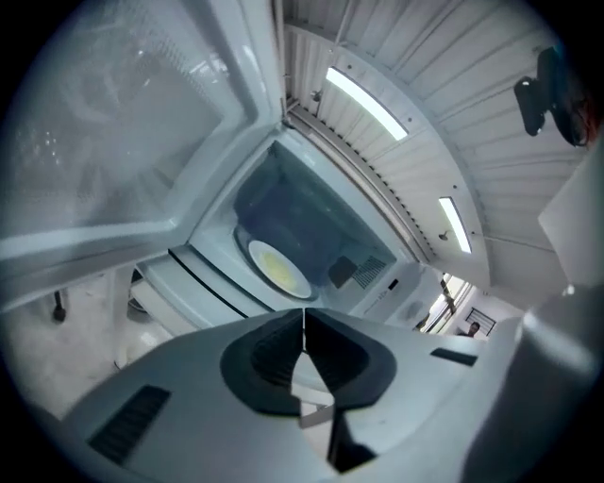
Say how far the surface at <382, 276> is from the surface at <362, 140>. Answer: Somewhere around 2732 mm.
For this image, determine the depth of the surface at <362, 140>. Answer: The surface at <362, 140> sits about 2063 mm away.
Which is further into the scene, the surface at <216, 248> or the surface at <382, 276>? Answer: The surface at <382, 276> is deeper.
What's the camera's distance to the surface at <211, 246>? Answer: It's roughly 186 mm from the lens.
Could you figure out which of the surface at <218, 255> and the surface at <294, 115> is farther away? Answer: That's the surface at <294, 115>.
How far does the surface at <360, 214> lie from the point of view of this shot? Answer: 190 mm.
